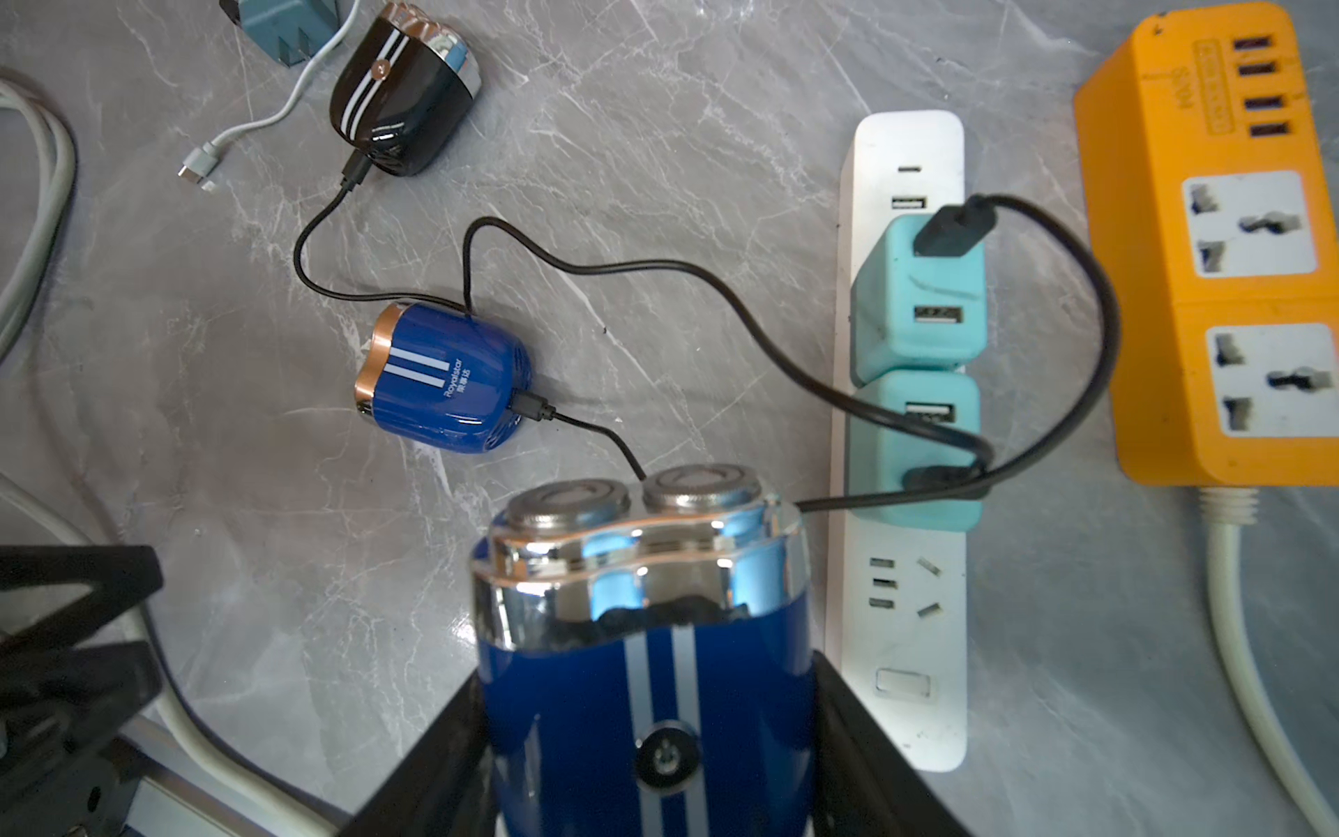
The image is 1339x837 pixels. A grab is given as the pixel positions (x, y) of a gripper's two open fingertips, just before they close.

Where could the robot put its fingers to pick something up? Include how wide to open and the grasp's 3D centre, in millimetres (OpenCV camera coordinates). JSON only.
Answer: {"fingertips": [[903, 211], [1010, 508]], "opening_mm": 88, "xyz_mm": [89, -16, 140]}

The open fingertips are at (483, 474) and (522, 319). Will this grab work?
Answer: Yes

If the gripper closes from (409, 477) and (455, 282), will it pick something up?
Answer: Yes

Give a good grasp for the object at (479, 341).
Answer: [[459, 479], [513, 307]]

